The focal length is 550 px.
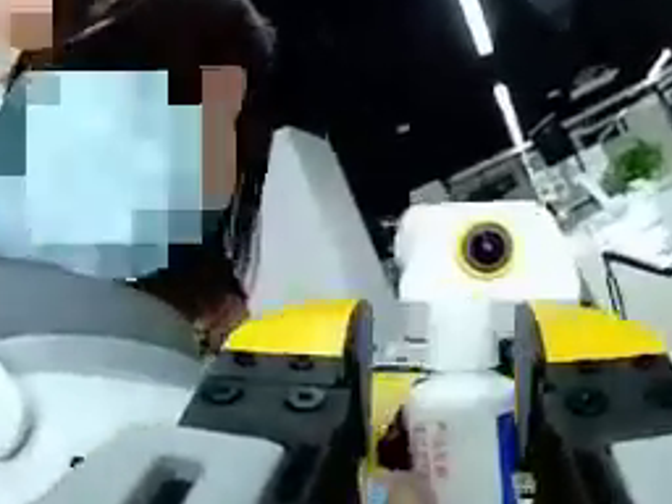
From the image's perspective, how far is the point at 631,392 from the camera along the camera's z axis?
0.080 m

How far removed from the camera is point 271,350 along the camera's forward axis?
0.099 m

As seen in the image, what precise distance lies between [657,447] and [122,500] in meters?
0.069

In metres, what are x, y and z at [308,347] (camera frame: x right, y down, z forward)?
(-0.005, 0.017, 0.098)

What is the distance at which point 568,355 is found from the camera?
93 mm

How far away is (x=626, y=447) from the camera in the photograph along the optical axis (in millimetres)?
67

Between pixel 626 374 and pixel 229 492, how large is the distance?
0.212 feet

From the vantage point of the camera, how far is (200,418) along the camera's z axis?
0.271ft

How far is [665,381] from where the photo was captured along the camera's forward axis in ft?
0.263

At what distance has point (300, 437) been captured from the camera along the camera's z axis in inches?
3.04

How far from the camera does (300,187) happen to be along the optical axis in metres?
4.575

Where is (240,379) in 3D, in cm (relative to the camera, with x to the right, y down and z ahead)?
(-1.6, 2.2, 9.2)

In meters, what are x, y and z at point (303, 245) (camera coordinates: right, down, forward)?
(-0.263, -0.048, 4.507)

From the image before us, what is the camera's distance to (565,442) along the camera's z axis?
0.074 meters
